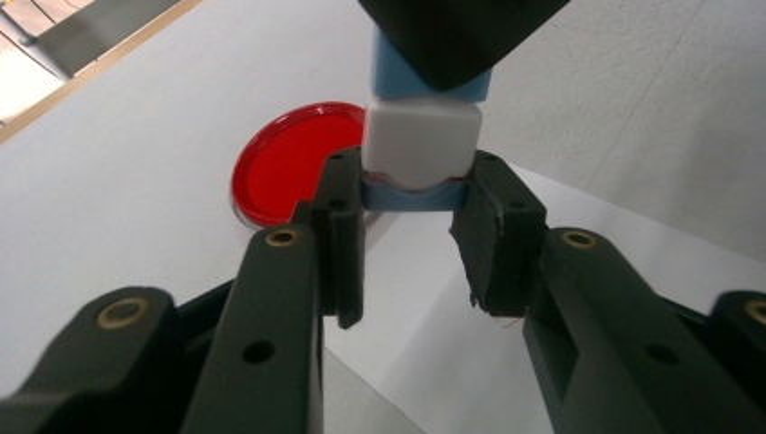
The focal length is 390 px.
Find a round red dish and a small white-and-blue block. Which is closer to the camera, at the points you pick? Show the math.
Round red dish: pixel (277, 167), depth ≈ 18.8 cm
Small white-and-blue block: pixel (398, 82), depth ≈ 7.2 cm
Compare the depths: 7.2 < 18.8
Answer: small white-and-blue block
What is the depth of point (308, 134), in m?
0.196
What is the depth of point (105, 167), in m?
0.251
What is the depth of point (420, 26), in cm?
6.3
